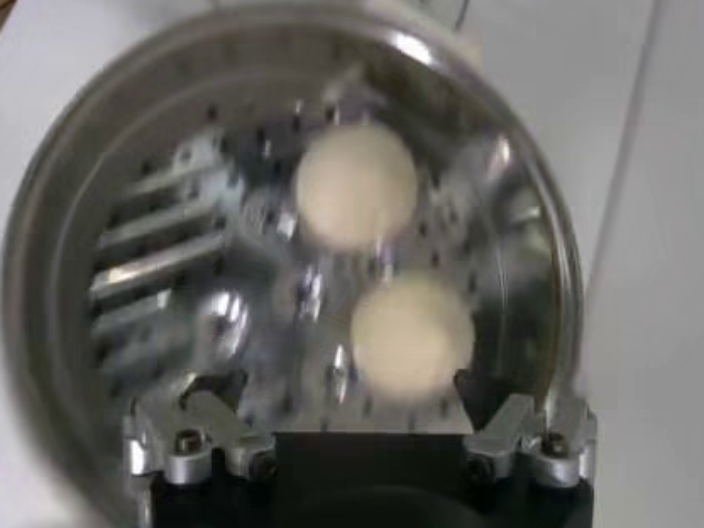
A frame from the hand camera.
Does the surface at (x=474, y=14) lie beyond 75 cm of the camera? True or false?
False.
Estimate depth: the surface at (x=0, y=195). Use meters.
0.438 m, roughly.
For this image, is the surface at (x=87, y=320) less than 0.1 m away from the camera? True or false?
False.
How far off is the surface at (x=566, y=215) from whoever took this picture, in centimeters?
It's about 31.8 cm away.
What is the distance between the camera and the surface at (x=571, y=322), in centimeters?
Estimated at 31.4 cm.
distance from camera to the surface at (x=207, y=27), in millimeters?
I'd estimate 276 mm.
